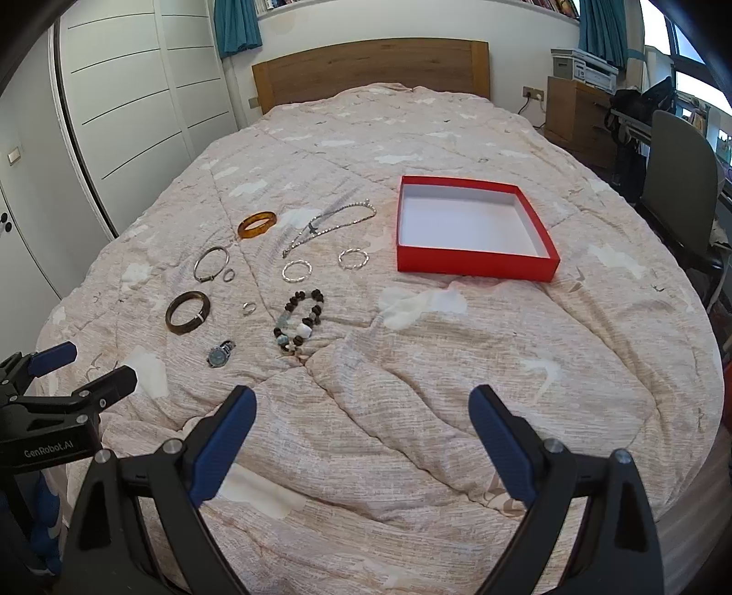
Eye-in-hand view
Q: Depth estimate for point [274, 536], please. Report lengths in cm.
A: 15.6 cm.
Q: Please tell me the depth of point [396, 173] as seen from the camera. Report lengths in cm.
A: 54.6 cm.
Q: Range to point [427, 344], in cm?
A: 25.8 cm.
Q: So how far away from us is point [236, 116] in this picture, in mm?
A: 1643 mm.
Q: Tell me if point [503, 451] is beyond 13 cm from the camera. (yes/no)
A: No.
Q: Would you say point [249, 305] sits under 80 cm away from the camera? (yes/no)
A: Yes.
